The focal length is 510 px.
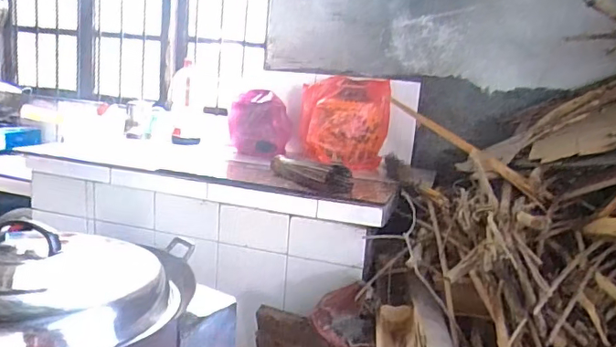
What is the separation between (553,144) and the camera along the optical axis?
1.210m

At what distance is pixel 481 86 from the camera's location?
1598 millimetres

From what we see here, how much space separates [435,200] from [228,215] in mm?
537

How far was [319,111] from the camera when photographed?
156.4 centimetres

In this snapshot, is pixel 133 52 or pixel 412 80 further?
pixel 133 52

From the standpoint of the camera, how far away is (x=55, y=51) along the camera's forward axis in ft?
7.117

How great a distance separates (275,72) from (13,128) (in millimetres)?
1081

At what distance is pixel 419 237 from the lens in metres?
1.256

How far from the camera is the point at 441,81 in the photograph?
1.656 m

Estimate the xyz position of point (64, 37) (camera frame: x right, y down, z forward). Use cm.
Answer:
(-103.6, -57.7, 215.9)

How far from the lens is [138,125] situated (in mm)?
1915

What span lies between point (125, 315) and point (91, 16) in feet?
5.776

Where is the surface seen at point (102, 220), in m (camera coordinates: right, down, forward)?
(-0.599, 0.137, 1.482)

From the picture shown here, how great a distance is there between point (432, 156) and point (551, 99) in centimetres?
37.8

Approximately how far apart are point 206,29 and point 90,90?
602mm

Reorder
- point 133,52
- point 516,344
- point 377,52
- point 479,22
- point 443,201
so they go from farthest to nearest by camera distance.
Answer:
point 133,52 > point 377,52 > point 479,22 > point 443,201 > point 516,344

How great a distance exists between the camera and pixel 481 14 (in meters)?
1.535

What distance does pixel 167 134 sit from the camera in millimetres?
1868

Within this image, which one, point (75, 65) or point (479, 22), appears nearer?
point (479, 22)

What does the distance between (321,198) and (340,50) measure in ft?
2.449

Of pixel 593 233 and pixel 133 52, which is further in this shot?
pixel 133 52

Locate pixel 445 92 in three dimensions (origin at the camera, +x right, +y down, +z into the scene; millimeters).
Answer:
(450, -265, 1661)

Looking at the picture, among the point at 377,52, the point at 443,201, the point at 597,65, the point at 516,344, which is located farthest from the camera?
the point at 377,52
